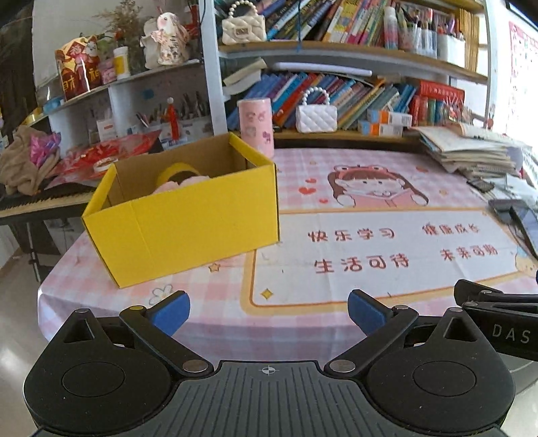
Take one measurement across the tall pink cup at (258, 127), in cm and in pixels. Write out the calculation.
True span: about 8.0 cm
Endpoints: (240, 129), (272, 127)
Span in pixels = sqrt((272 - 240)^2 + (129 - 127)^2) = 32 px
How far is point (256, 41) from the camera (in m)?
0.548
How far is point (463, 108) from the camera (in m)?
0.619
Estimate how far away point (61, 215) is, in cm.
53.9
